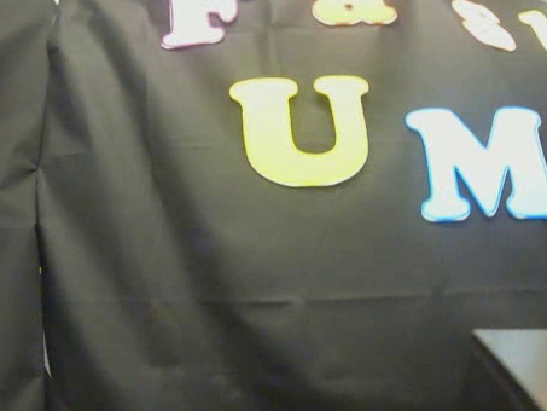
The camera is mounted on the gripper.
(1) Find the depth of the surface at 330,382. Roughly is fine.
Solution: Looks like 774 mm.
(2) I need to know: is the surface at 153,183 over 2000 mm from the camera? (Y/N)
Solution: N
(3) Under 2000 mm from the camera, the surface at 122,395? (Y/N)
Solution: Y
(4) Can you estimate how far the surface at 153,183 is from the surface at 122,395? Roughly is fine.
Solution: Best guess: 559 mm.
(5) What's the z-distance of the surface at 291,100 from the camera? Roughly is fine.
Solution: 933 mm.
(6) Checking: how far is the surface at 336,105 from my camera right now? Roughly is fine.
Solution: I'd estimate 925 mm.
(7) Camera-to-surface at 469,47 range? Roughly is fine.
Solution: The camera is 907 mm from the surface at 469,47.
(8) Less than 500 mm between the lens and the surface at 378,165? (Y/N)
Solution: N
